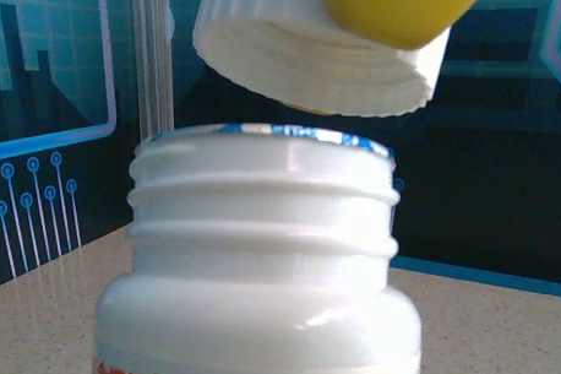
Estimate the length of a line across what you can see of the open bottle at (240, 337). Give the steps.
Real span ~ 3.9 cm
Edges: (94, 337), (420, 337)
Apparent span = 420 - 94 = 326 px
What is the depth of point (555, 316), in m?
0.482
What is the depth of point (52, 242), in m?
0.610
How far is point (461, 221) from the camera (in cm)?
60.0
